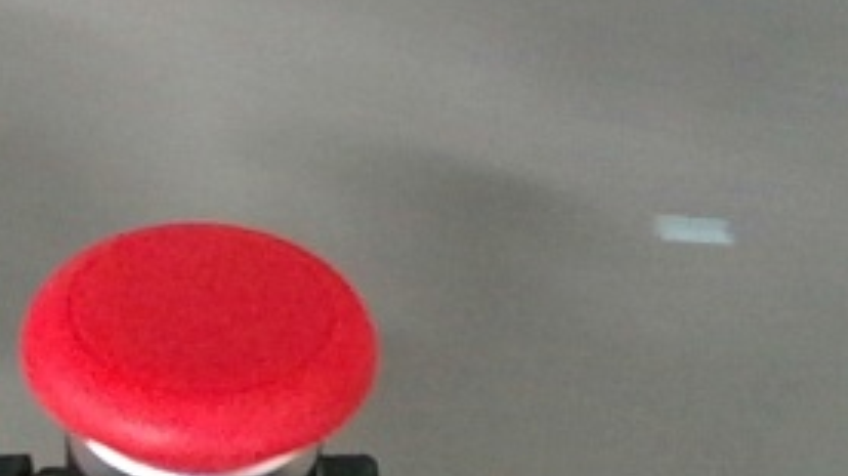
true width of the red-capped button	3.8cm.
